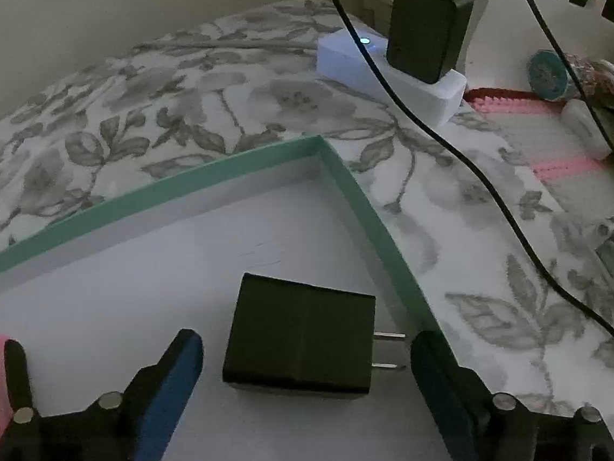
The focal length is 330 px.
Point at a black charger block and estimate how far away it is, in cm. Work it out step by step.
Pixel: (296, 337)
Edges: (231, 327), (371, 353)
Size in the image = √((371 - 231)² + (353 - 327)²) = 142 px
True size ≈ 5.0 cm
Depth = focal length × true size / size in the image = 330 × 5.0 / 142 = 11.6 cm
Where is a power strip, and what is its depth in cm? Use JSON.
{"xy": [341, 62], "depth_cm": 22.6}
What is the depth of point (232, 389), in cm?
12.7
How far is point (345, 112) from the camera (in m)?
0.219
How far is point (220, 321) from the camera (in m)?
0.143
